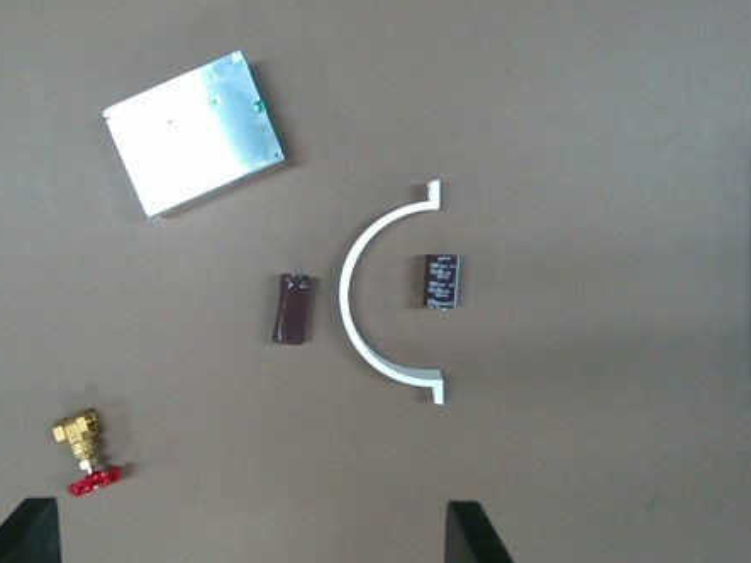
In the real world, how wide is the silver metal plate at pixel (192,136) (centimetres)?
12.9 cm
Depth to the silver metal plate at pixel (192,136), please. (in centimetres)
56.3 cm
